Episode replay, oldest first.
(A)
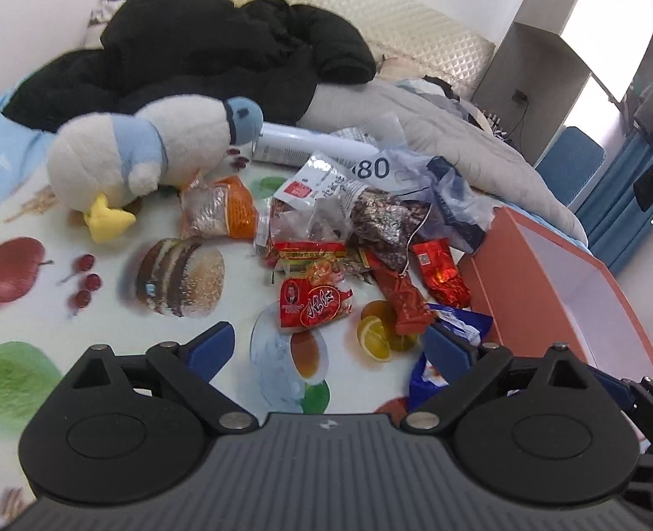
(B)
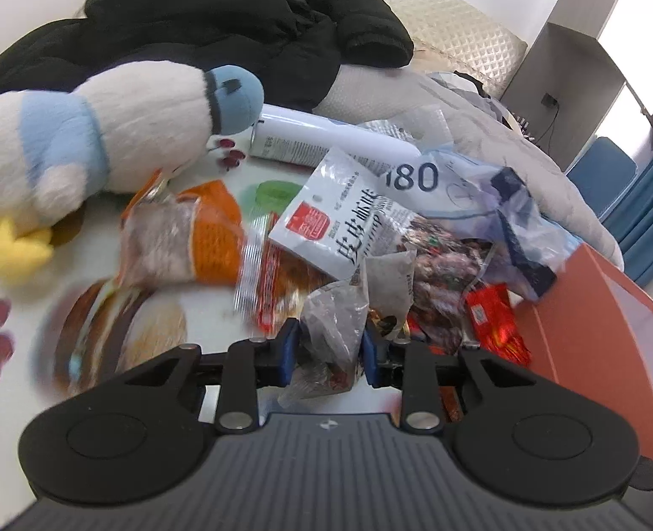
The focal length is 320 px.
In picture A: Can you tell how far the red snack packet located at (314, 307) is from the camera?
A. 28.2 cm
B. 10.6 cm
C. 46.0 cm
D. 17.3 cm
A. 28.2 cm

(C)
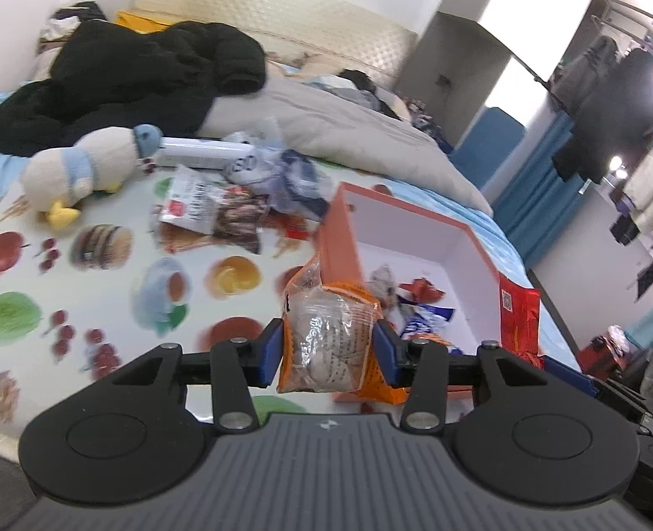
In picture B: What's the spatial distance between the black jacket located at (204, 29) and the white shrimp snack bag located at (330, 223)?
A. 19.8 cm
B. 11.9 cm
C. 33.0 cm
C. 33.0 cm

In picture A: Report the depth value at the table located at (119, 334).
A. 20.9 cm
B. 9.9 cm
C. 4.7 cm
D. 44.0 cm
A. 20.9 cm

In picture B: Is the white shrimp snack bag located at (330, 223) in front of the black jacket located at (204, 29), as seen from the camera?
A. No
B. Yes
B. Yes

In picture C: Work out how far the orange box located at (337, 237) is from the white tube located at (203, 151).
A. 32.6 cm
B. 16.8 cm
A. 32.6 cm

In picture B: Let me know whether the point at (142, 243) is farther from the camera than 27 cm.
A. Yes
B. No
B. No

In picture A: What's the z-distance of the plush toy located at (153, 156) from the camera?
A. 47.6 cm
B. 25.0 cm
B. 25.0 cm

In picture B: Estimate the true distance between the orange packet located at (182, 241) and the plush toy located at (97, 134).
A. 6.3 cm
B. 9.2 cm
B. 9.2 cm

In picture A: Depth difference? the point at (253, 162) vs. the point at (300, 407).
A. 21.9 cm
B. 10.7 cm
A. 21.9 cm

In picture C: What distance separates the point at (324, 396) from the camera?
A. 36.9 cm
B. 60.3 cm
A. 36.9 cm

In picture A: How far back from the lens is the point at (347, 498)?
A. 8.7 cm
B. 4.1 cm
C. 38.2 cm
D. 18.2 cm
B. 4.1 cm

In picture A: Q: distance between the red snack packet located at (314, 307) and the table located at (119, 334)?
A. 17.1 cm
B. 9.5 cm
A. 17.1 cm

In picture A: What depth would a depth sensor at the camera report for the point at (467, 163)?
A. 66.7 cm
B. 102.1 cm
A. 66.7 cm

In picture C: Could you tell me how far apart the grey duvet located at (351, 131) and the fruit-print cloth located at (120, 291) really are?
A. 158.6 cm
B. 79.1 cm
B. 79.1 cm

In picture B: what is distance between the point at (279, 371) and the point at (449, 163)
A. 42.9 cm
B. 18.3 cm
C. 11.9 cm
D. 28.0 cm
D. 28.0 cm

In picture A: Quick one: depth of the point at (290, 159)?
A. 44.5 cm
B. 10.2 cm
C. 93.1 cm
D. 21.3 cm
A. 44.5 cm

